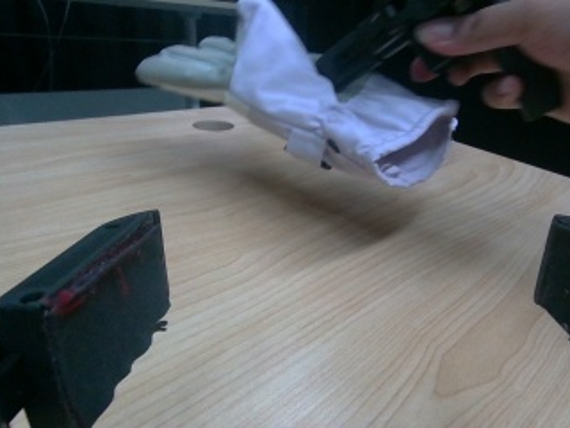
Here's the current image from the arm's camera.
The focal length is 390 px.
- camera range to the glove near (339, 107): 24.4 cm
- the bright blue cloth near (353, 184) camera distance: Can't see any bright blue cloth
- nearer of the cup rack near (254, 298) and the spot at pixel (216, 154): Not in the image
